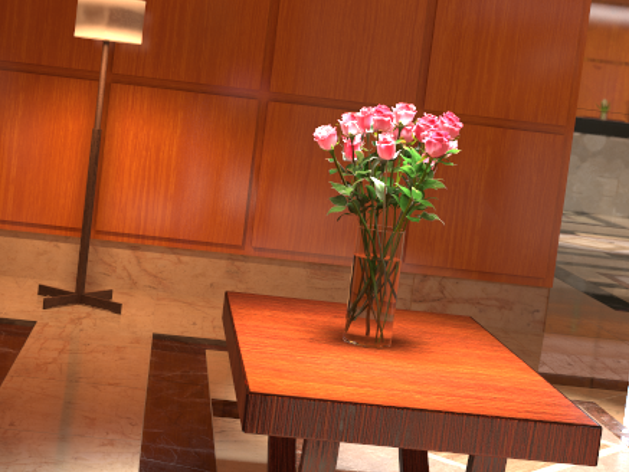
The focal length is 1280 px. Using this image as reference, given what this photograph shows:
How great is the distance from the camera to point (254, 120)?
6.47 metres

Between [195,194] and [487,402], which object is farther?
[195,194]

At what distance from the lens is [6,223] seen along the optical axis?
642 cm

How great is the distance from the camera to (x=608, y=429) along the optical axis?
4.86m

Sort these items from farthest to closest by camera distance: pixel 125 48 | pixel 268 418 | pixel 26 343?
pixel 125 48 > pixel 26 343 > pixel 268 418

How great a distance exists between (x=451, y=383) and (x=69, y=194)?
3938 millimetres

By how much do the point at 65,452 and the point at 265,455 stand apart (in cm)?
62

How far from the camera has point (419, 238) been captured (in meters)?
6.63

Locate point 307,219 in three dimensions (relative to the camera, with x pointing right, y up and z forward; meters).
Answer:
(-0.04, 0.09, 6.56)

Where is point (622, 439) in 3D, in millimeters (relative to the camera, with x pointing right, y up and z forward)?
(1121, -740, 4735)

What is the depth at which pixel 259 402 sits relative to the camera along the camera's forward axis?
2.53 metres

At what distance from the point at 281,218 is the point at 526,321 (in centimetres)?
142

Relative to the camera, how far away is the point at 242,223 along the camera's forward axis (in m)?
6.53

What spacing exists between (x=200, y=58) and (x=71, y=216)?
1.04m

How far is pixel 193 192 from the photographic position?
21.3ft

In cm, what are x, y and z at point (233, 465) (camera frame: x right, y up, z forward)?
(-24, -68, 382)

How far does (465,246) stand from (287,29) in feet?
4.78

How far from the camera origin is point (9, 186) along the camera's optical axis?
6.38 m

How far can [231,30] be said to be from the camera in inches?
252

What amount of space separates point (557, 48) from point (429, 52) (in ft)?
2.18

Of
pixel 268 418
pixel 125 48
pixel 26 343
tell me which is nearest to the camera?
pixel 268 418

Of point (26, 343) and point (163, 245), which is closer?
point (26, 343)
